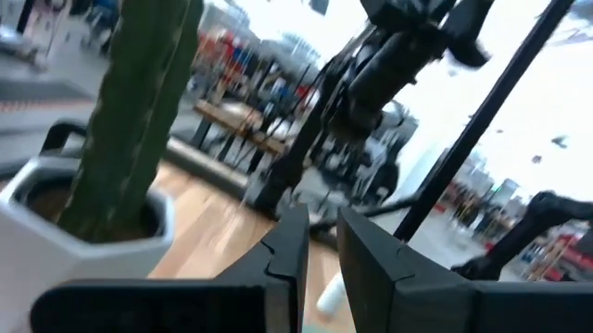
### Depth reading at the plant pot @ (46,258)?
21.3cm

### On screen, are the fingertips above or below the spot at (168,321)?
above

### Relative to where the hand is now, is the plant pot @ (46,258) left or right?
left

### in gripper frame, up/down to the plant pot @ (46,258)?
7.8cm down

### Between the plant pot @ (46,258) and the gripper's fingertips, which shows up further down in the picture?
the plant pot @ (46,258)

